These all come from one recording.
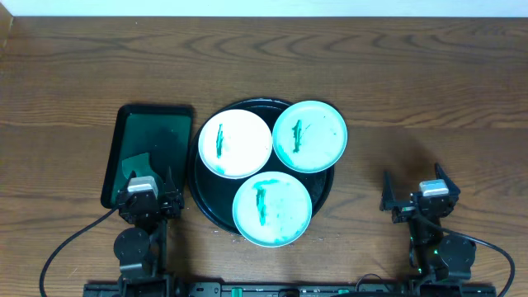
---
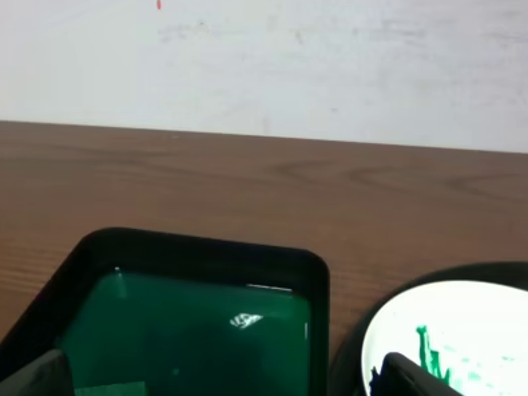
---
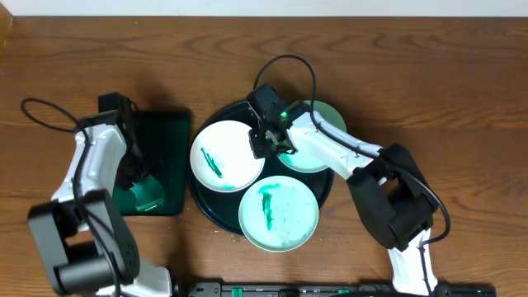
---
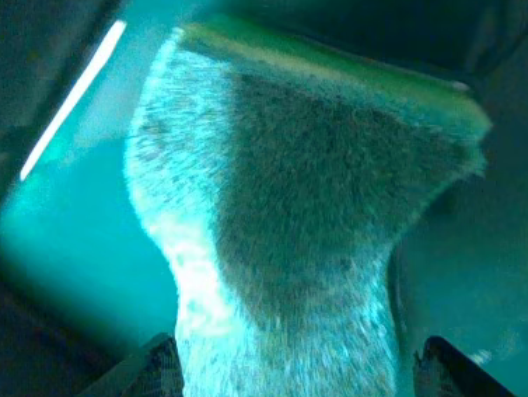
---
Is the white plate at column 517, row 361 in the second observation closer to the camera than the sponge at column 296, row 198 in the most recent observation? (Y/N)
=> N
